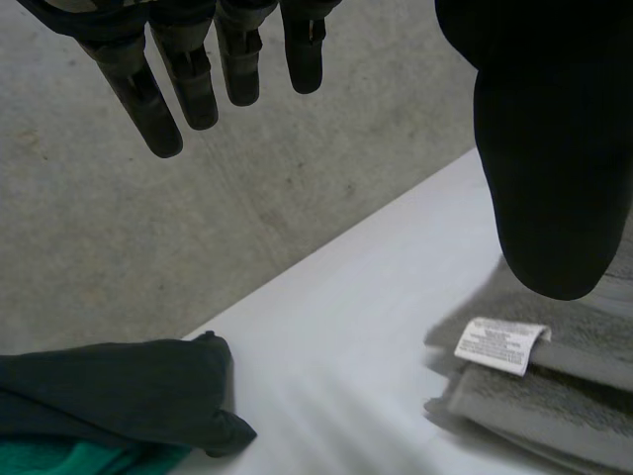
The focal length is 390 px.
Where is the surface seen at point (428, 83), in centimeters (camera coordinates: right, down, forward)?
(25.7, -36.4, 89.3)

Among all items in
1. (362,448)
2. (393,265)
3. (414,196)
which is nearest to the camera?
(362,448)

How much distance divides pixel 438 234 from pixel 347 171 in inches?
12.75

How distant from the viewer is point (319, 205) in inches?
31.73

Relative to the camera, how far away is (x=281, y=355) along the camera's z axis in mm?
452

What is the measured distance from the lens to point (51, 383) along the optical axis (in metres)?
0.324

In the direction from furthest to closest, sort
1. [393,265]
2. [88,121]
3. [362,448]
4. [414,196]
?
[414,196] → [88,121] → [393,265] → [362,448]

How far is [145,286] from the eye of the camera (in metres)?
0.685

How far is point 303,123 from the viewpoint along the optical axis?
2.561 feet

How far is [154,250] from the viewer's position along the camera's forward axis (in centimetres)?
68.7

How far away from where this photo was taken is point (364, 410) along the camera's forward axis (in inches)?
12.09

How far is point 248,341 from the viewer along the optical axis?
537mm

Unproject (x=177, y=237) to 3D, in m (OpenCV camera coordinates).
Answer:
(-0.253, -0.005, 0.701)

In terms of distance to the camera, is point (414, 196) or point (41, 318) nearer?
point (41, 318)

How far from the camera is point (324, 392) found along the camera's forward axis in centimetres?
35.1

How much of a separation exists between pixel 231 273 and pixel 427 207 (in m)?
0.385

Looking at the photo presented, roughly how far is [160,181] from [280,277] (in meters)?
0.279

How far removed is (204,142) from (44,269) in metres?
0.339

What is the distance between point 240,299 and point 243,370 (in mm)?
297

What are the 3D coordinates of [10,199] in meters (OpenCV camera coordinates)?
(-0.479, -0.065, 0.600)

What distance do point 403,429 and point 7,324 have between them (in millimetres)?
646

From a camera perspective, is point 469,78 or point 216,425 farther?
point 469,78

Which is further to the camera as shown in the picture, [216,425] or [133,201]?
[133,201]
